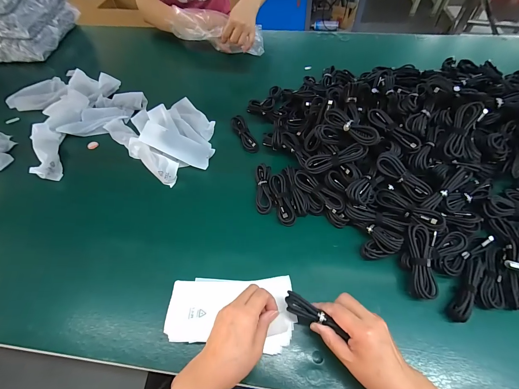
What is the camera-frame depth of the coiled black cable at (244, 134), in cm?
60.2
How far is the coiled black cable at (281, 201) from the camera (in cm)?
49.5
